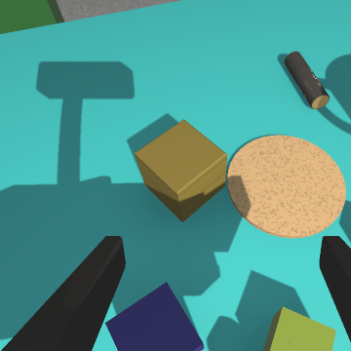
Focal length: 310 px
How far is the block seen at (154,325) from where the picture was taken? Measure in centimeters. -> 16.5
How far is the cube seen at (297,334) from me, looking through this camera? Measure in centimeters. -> 16.0
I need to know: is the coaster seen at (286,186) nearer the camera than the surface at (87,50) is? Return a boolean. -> True
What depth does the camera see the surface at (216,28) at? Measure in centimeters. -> 36.3
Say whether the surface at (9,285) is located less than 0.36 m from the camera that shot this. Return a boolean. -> True
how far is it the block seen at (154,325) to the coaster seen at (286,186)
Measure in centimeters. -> 13.9
